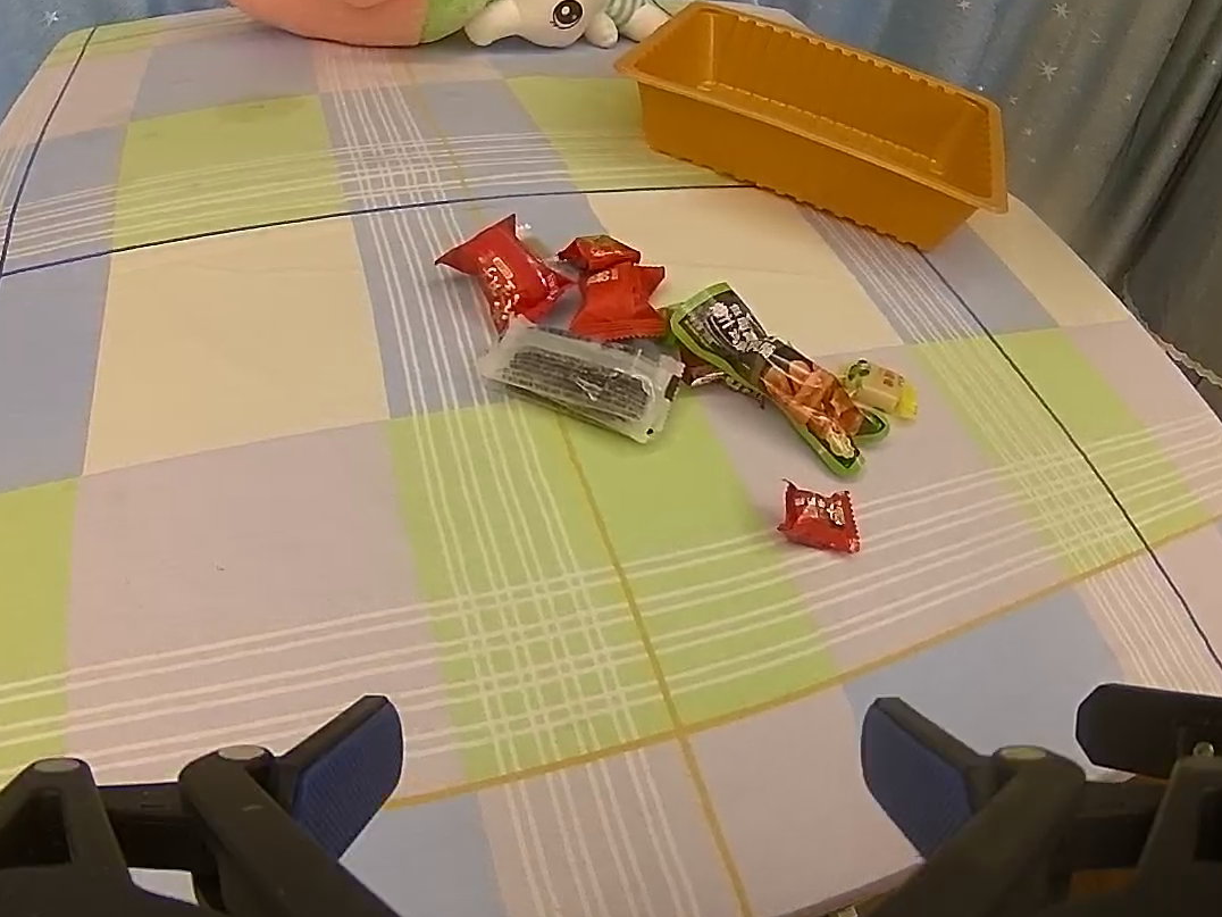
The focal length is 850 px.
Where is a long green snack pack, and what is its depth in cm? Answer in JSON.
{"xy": [772, 374], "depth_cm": 39.5}
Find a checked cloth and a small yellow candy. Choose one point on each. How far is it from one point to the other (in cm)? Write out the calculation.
Checked cloth: pixel (258, 522), depth: about 32.8 cm
Small yellow candy: pixel (884, 384), depth: about 43.3 cm
Gap across the image: about 29.7 cm
Depth gap = 43.3 - 32.8 = 10.5 cm
Distance = sqrt(gap across the image^2 + depth gap^2) = sqrt(29.7^2 + 10.5^2) = 31.5 cm
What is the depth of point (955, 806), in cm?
10.0
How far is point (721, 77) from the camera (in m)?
0.661
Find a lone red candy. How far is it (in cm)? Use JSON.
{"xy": [820, 518], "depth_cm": 36.0}
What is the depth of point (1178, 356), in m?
1.308
